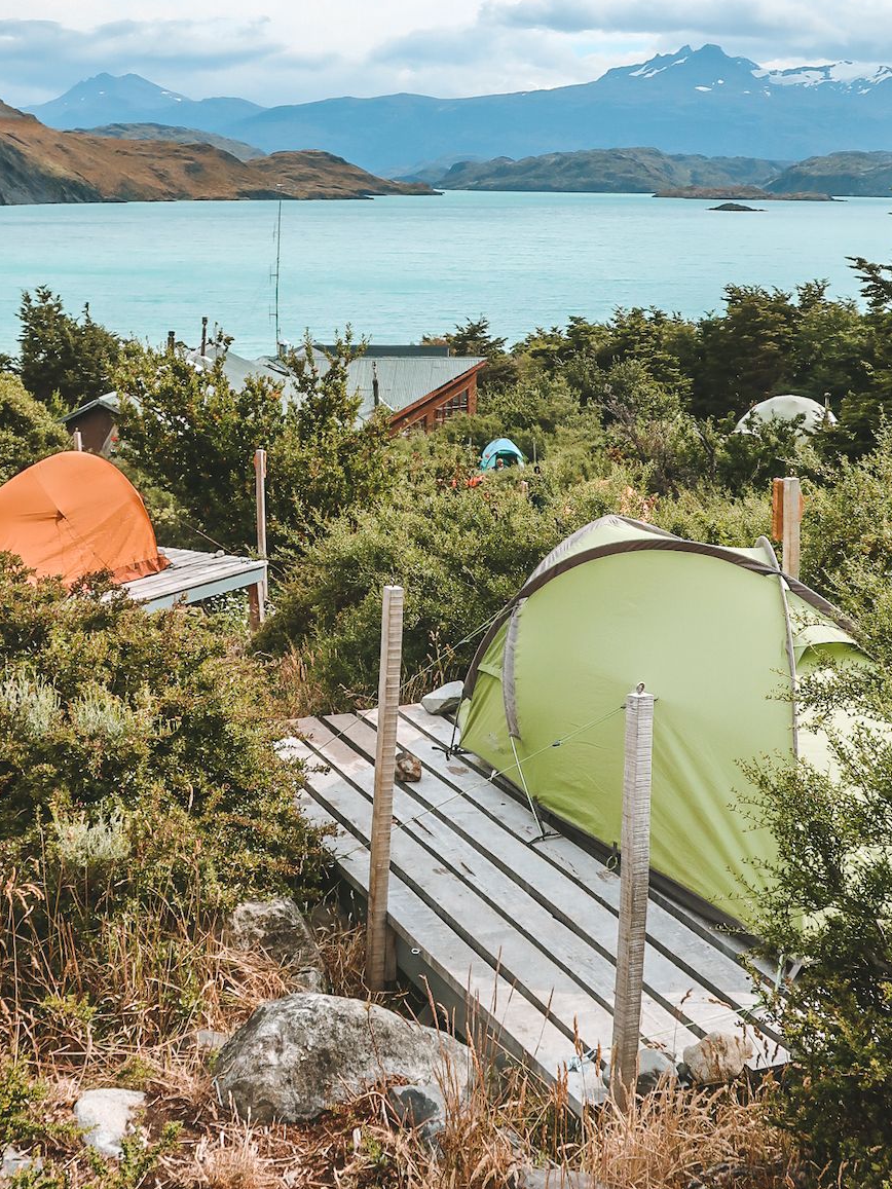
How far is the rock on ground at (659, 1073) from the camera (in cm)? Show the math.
Opposite edges: (646, 1046), (646, 1094)
True size: about 17.0 cm
Size in the image = 1094 - 1046 = 48 px
Focal length: about 1120 px
Depth = focal length * true size / size in the image = 1120 * 17.0 / 48 = 396.7 cm
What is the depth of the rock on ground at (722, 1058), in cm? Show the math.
Opposite edges: (682, 1056), (753, 1056)
True size: about 25.0 cm
Size in the image = 753 - 682 = 71 px
Depth = focal length * true size / size in the image = 1120 * 25.0 / 71 = 394.4 cm
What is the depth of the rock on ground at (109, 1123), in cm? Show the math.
Opposite edges: (74, 1106), (145, 1106)
True size: about 22.2 cm
Size in the image = 145 - 74 = 71 px
Depth = focal length * true size / size in the image = 1120 * 22.2 / 71 = 350.2 cm
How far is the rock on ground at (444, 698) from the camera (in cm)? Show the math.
Opposite edges: (421, 705), (463, 683)
True size: about 33.4 cm
Size in the image = sqrt((463 - 421)^2 + (705 - 683)^2) = 47 px
Depth = focal length * true size / size in the image = 1120 * 33.4 / 47 = 795.9 cm
